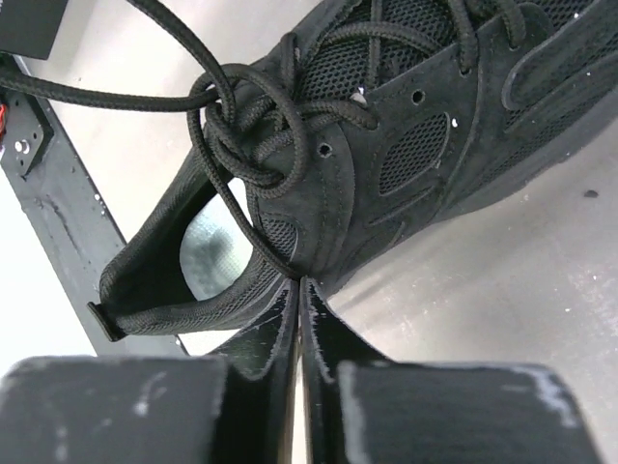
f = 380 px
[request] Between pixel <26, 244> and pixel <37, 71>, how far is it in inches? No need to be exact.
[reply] Measured in 3D, the distance from pixel <37, 71> to pixel <26, 244> is 7 inches.
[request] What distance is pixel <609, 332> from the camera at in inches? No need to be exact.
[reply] The range from the camera to pixel <609, 332> is 7 inches.
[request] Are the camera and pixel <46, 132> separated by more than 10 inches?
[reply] yes
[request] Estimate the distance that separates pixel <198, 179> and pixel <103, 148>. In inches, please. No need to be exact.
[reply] As the crow flies, pixel <198, 179> to pixel <103, 148> is 9 inches.
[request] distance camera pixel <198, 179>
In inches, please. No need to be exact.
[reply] The picture puts pixel <198, 179> at a depth of 6 inches.
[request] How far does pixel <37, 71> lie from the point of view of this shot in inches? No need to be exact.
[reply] Looking through the camera, pixel <37, 71> is about 14 inches away.
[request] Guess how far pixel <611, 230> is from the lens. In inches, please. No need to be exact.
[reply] The estimated depth of pixel <611, 230> from the camera is 6 inches.
